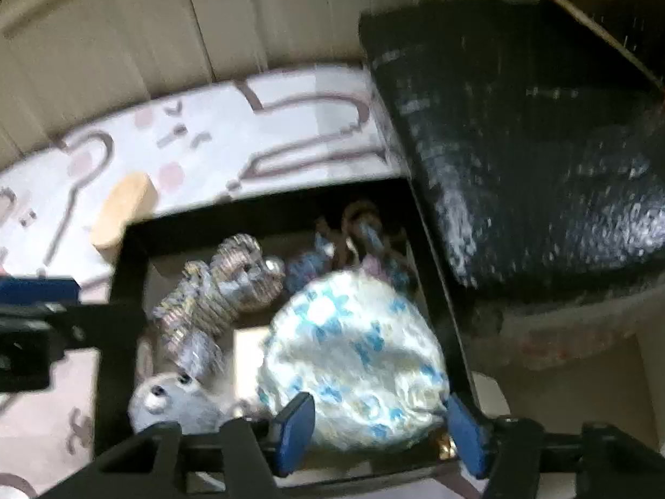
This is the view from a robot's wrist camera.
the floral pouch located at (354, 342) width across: 9.1 cm.
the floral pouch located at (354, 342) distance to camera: 19.0 cm.
